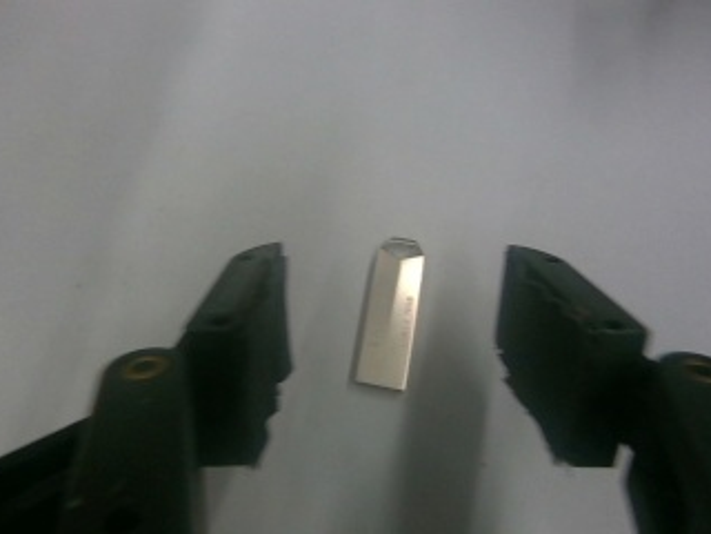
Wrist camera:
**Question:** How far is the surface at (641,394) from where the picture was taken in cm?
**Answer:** 7.0

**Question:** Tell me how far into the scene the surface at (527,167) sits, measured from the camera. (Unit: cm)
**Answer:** 13.8

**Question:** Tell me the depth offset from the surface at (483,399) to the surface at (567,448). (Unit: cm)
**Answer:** -4.1

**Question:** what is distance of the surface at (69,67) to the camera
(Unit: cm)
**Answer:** 15.0

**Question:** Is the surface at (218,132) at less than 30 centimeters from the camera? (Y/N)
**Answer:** Y

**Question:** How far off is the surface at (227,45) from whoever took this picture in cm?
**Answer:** 15.3

